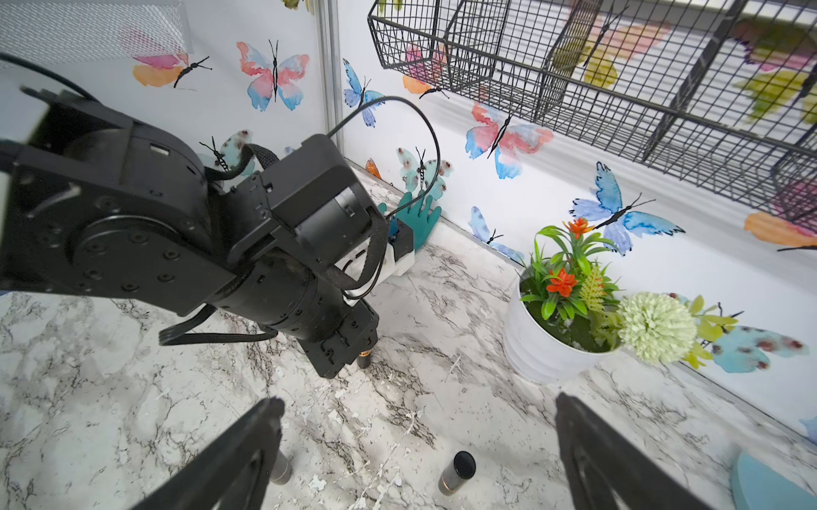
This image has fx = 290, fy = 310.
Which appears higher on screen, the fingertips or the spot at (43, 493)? The fingertips are higher in the camera image.
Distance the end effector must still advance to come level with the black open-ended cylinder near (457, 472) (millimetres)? Approx. 77 millimetres.
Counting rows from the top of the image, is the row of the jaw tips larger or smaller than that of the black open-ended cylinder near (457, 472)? The row number is smaller for the jaw tips.
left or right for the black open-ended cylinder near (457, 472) Right, I think.
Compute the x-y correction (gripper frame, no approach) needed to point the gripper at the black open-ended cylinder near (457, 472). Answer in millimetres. You'd move 38 millimetres to the right and 175 millimetres down.
